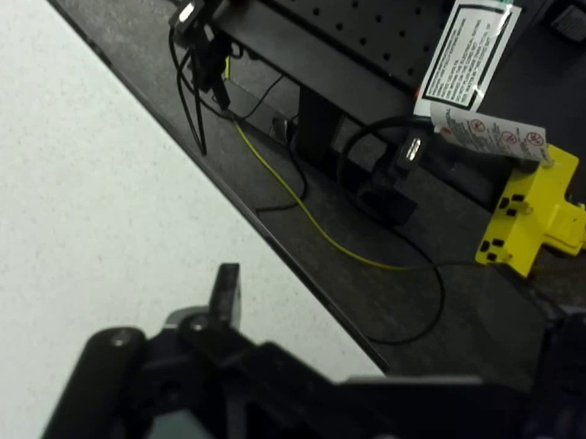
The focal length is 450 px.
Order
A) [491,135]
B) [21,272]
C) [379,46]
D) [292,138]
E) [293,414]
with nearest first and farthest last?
[293,414]
[491,135]
[21,272]
[379,46]
[292,138]

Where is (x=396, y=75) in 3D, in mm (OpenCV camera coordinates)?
(92, -129, 406)

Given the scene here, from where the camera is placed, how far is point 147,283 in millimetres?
367

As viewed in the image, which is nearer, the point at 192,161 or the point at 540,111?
the point at 192,161

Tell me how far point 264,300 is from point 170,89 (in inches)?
40.89

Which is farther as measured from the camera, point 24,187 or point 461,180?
point 461,180

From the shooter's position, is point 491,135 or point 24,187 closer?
point 491,135

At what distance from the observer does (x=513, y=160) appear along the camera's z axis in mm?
394

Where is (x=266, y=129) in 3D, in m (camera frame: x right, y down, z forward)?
(-0.073, -0.244, 1.209)

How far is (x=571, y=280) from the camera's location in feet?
3.972

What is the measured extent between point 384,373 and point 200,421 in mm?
294

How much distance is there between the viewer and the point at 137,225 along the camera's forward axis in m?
0.370

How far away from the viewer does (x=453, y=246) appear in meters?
1.233

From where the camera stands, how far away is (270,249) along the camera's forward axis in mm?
368

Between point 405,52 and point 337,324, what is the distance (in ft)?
0.812

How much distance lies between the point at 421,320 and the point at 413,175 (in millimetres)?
395

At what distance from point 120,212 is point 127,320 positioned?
0.296 ft

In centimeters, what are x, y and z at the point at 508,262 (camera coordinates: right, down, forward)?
(17.3, 3.5, 36.9)

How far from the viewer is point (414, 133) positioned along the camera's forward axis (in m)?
0.369

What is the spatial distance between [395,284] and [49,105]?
1.019 m

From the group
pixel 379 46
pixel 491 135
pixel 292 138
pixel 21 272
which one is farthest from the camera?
pixel 292 138

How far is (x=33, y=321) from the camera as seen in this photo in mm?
365

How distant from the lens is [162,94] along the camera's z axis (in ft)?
4.108
